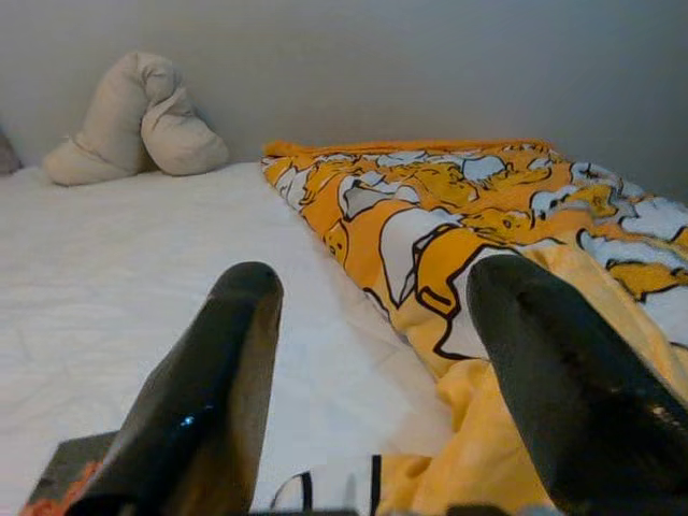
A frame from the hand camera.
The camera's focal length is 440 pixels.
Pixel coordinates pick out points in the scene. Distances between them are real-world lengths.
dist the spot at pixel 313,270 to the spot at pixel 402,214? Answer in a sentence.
The distance of the spot at pixel 313,270 from the spot at pixel 402,214 is about 0.168 m.
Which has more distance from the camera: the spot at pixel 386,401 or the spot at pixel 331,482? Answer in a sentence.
Depth comparison of the spot at pixel 331,482 and the spot at pixel 386,401: the farther is the spot at pixel 386,401.
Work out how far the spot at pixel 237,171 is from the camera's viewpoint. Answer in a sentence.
The distance between the lens and the spot at pixel 237,171 is 1.112 m.
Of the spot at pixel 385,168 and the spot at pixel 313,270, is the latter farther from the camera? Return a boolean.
false
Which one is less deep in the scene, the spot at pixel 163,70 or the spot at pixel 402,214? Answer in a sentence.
From the camera's viewpoint, the closer of the spot at pixel 163,70 and the spot at pixel 402,214 is the spot at pixel 402,214.
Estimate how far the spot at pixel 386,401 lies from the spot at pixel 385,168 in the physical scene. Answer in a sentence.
Between the spot at pixel 385,168 and the spot at pixel 386,401, the distance is 0.724 m.
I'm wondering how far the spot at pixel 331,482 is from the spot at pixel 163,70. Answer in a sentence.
In the real scene, the spot at pixel 163,70 and the spot at pixel 331,482 are separated by 1.108 m, point to point.
